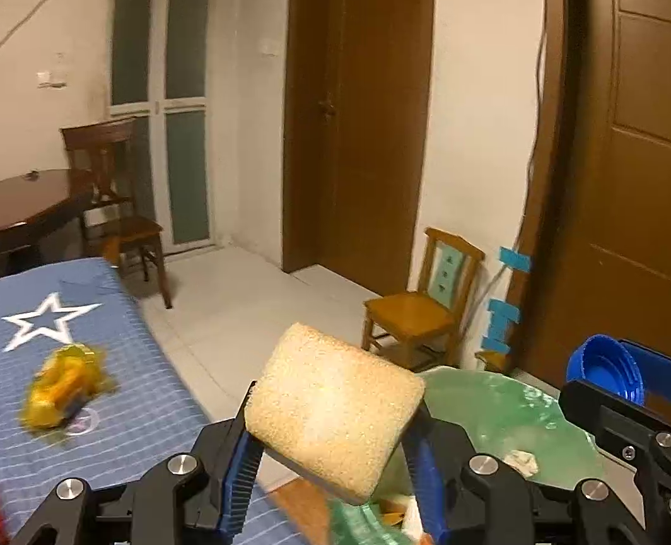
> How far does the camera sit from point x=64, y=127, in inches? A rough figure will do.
60 inches
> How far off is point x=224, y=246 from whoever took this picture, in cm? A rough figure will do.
247 centimetres
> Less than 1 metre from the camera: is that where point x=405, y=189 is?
no
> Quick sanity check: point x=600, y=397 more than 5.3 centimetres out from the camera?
yes
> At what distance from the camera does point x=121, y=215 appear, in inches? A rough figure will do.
73 inches
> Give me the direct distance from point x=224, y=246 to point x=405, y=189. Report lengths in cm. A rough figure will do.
134 centimetres
